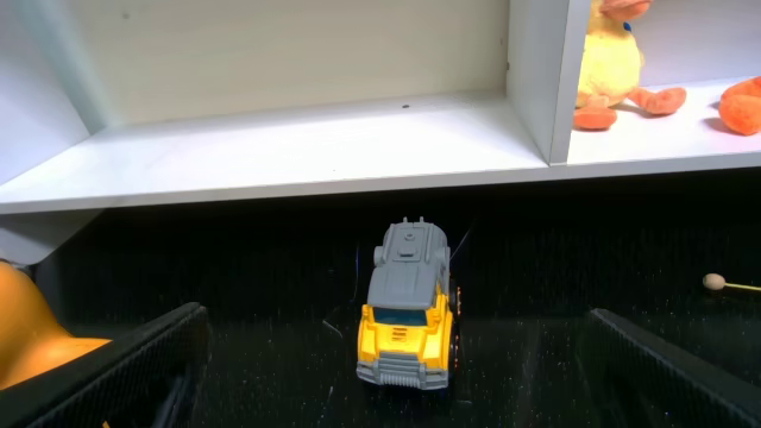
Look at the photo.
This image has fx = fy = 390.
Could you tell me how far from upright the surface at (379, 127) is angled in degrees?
88
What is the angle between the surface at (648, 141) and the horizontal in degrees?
1
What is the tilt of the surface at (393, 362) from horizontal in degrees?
71
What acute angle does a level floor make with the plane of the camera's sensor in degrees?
58
